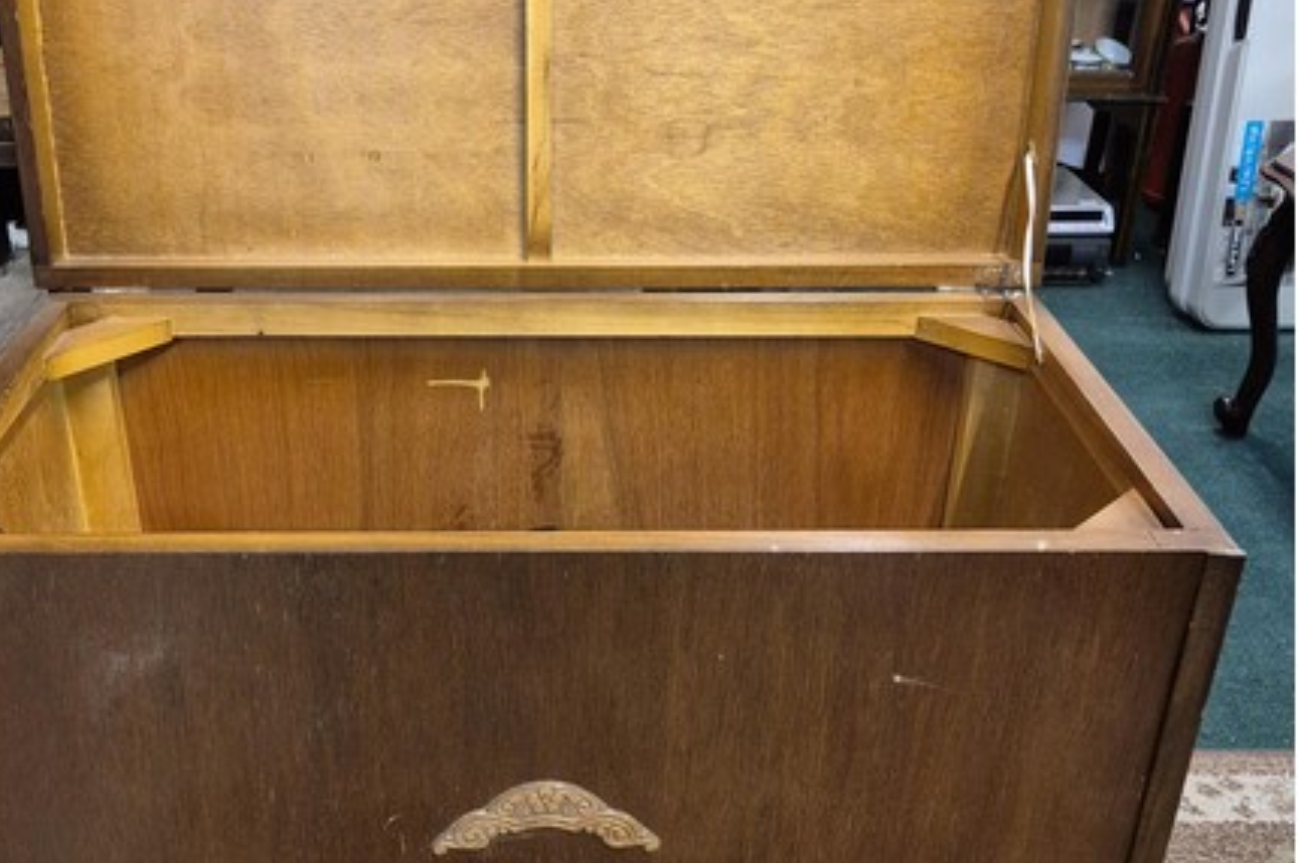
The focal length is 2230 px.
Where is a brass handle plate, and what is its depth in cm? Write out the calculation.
Position in the image: (544, 816)
Endpoints: (436, 840), (641, 822)
Size in the image = √((641 - 436)² + (840 - 822)²) = 206 px
Actual size ≈ 13.8 cm
Depth = focal length · actual size / size in the image = 2230 · 13.8 / 206 = 149.4 cm
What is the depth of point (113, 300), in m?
1.777
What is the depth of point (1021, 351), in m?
1.723
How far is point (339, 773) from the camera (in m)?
1.481
